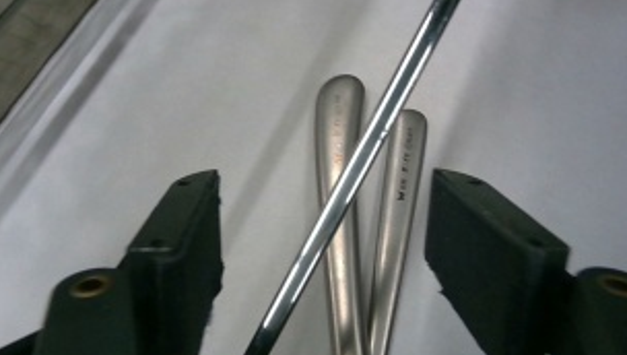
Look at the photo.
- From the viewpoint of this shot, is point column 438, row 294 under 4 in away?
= Nope.
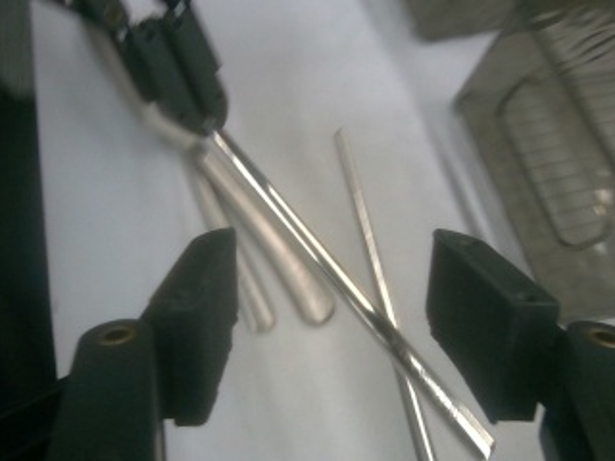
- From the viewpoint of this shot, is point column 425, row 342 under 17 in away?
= Yep.
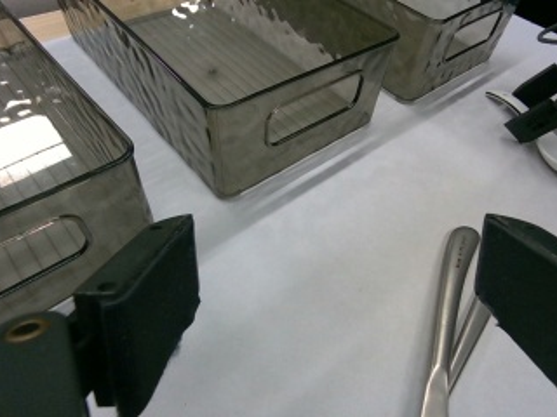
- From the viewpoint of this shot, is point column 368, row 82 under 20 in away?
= Yep.
